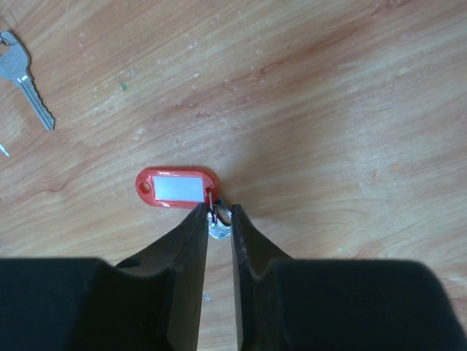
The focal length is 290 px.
* **the small red-tagged key near (163, 186) width estimate:** 2 centimetres
* **lens-to-small red-tagged key near (163, 186) distance:** 16 centimetres
